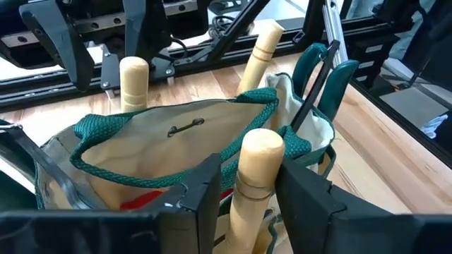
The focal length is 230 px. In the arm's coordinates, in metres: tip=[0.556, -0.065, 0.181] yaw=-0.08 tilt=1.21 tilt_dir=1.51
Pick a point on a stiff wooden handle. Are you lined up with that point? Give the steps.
Stiff wooden handle: at (256, 176)
Going straight down, the gripper lands at: (248, 168)
Offset right in the image ~ 0.001 m
Offset up in the image ~ -0.014 m
Image right, in the arm's axes = (cos(yaw), sin(yaw)) = (cos(-0.08), sin(-0.08)) = (0.997, -0.080)
Image up, in the arm's axes = (-sin(yaw), cos(yaw)) = (0.080, 0.997)
Move = offset right * image right + offset up * image up = 0.001 * (0.997, -0.080) + (-0.014) * (0.080, 0.997) = (0.000, -0.014) m
Target = tip + move = (0.556, -0.065) + (0.000, -0.014) = (0.556, -0.079) m
Length of the move = sqrt(0.000**2 + (-0.014)**2) = 0.014 m
Lined up (within 0.02 m)? 0.014 < 0.02, so yes
